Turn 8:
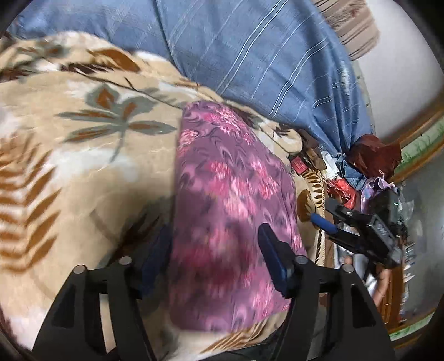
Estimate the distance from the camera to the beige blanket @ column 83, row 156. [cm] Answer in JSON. {"value_cm": 13.7}
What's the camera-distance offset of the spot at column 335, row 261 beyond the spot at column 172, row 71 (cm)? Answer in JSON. {"value_cm": 18.0}
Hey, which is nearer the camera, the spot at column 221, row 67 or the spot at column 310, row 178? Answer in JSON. {"value": "spot at column 221, row 67"}
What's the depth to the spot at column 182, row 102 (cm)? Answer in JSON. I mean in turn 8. {"value_cm": 27.6}
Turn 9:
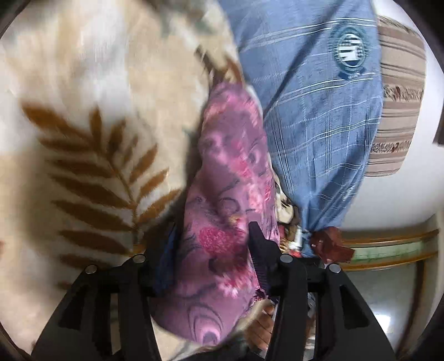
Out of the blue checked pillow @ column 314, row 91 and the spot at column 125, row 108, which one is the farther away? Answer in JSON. {"value": "blue checked pillow @ column 314, row 91"}
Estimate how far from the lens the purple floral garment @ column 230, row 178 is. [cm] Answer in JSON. {"value_cm": 12.0}
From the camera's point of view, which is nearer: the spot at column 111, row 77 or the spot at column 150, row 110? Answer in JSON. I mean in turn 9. {"value": "spot at column 111, row 77"}
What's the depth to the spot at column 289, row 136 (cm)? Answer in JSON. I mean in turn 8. {"value_cm": 46.0}
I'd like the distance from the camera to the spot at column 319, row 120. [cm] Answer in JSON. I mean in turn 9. {"value_cm": 36.4}
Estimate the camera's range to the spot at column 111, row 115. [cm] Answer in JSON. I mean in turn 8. {"value_cm": 18.0}
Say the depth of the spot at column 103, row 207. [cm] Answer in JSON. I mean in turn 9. {"value_cm": 8.2}
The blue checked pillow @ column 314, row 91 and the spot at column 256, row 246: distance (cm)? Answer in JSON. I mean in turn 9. {"value_cm": 38.5}
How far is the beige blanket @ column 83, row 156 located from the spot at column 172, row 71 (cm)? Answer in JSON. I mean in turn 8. {"value_cm": 25.1}
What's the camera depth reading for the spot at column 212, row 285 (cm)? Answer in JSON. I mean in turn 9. {"value_cm": 8.3}
